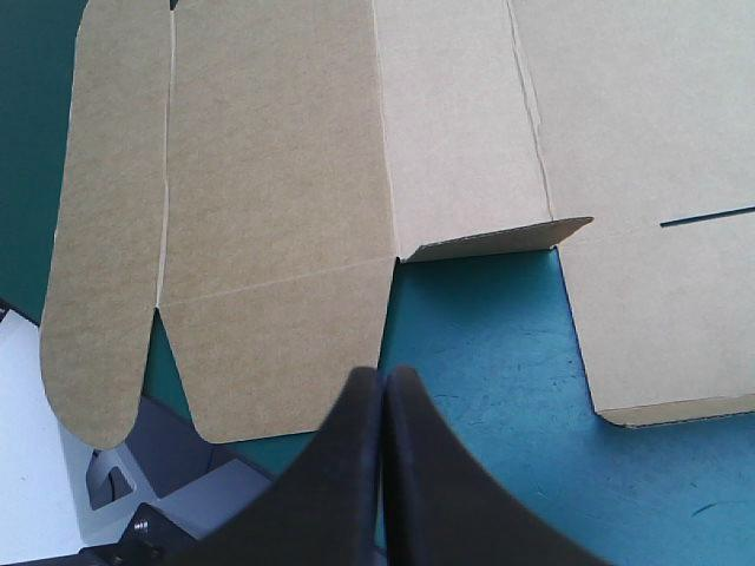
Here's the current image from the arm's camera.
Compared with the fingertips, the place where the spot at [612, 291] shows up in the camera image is higher.
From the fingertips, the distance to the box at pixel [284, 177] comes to 32.2 centimeters.
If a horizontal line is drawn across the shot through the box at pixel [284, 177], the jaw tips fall below it.
